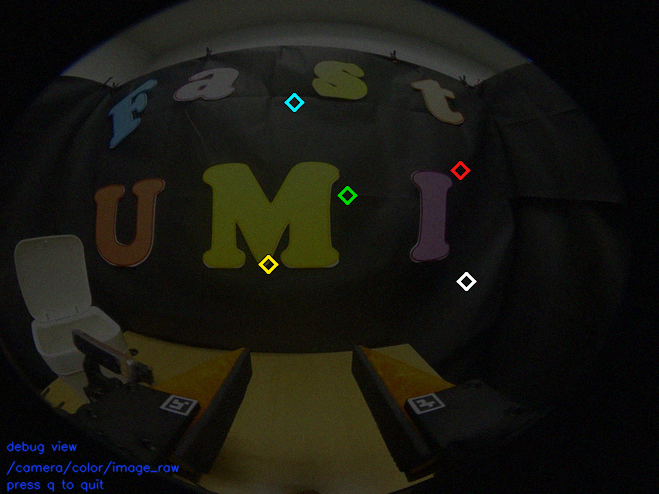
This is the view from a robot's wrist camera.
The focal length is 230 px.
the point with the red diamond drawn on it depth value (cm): 69.3
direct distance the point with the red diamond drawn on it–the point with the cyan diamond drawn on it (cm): 67.2
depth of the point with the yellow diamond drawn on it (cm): 57.7
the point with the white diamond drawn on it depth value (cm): 73.0
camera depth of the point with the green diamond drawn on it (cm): 61.2
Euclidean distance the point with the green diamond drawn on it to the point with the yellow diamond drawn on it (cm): 31.4
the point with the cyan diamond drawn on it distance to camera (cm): 58.1
